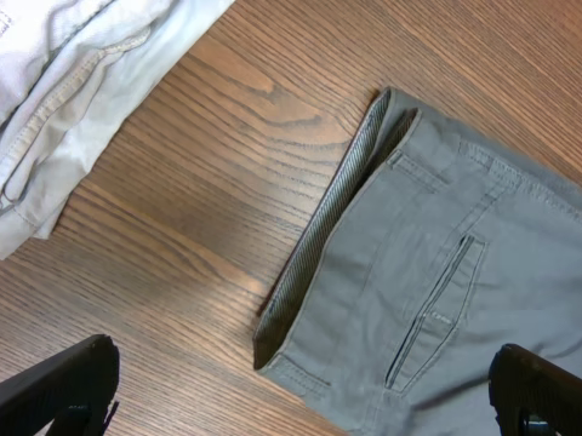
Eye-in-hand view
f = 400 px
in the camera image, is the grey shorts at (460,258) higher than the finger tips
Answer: Yes.
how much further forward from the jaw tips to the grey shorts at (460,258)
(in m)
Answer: 0.201 m.
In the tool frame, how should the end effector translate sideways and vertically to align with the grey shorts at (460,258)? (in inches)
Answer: 4.9 in to the right, 3.8 in down.
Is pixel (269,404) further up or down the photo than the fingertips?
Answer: Down.
